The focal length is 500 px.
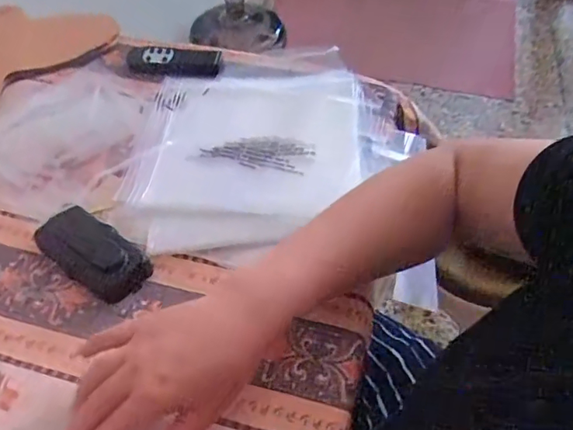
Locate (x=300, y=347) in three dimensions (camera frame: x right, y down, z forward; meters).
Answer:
(0.011, 0.103, 0.389)

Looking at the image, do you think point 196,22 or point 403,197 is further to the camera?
point 196,22

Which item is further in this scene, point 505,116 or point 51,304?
point 505,116

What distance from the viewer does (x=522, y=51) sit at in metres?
1.810

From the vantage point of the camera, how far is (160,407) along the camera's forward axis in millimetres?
308

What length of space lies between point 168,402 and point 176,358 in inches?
1.03

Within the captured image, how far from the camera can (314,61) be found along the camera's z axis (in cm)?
61.3

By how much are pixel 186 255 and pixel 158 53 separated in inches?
10.99

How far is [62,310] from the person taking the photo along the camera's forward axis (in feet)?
1.344

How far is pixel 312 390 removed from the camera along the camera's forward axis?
370 mm

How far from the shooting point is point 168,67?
0.581m

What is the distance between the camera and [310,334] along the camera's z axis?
395 mm

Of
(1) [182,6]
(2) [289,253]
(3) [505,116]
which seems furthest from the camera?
(3) [505,116]

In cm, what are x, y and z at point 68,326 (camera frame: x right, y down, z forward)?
(-17.4, 8.9, 40.1)

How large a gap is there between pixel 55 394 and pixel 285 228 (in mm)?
218

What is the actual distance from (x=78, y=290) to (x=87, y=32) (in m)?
0.461

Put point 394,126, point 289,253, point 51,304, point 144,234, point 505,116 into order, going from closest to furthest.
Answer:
point 289,253 < point 51,304 < point 144,234 < point 394,126 < point 505,116

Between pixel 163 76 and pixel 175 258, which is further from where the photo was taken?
pixel 163 76

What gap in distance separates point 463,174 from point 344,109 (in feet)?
0.669

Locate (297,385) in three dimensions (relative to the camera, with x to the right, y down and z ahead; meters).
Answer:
(0.008, 0.126, 0.372)

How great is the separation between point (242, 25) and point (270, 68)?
778mm

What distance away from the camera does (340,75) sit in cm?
57.2

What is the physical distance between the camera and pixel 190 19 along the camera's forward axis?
51.57 inches
